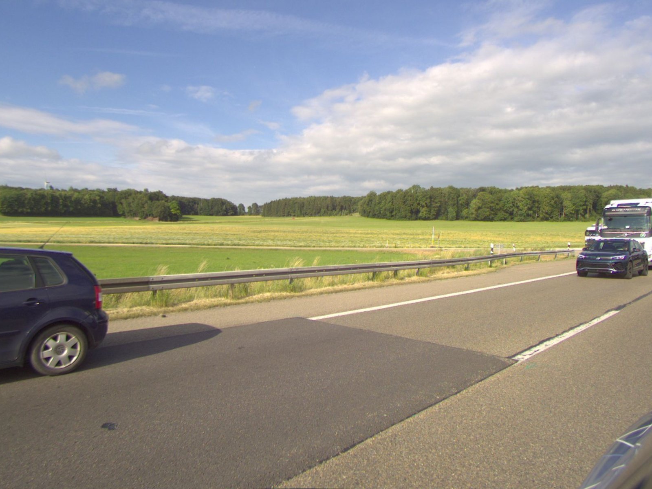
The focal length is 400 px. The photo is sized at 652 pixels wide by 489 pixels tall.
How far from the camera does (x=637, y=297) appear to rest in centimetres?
1113

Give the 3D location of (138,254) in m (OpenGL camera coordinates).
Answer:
(-24.79, -1.28, -52.30)

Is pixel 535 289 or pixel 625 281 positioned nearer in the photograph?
pixel 535 289

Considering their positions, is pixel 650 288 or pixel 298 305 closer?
pixel 298 305

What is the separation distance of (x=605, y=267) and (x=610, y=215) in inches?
327

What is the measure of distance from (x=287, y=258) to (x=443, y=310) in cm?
3935

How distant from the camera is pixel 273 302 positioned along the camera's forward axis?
9937 mm

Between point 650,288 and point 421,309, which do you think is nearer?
point 421,309

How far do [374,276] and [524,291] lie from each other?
4.68m

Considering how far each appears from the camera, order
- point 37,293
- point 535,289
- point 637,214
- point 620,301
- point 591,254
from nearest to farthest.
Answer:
point 37,293 → point 620,301 → point 535,289 → point 591,254 → point 637,214

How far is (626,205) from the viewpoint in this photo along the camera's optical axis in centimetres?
2328

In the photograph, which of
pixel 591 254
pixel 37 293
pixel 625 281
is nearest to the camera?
pixel 37 293

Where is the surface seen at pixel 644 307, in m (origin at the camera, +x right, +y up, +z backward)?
(7.18, -1.35, -9.57)

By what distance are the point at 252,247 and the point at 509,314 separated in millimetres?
58306

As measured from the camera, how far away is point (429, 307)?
9.44 metres

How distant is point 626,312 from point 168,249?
207 ft

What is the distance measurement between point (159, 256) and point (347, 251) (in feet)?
88.0

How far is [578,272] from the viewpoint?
20.0 meters

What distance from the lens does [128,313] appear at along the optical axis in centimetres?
790

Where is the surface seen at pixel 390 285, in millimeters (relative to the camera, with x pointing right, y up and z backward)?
(2168, -1342, -13941)

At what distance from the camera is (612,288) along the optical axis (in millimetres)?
13269

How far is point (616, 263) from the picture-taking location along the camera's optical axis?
1712cm

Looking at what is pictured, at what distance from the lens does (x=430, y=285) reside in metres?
13.9
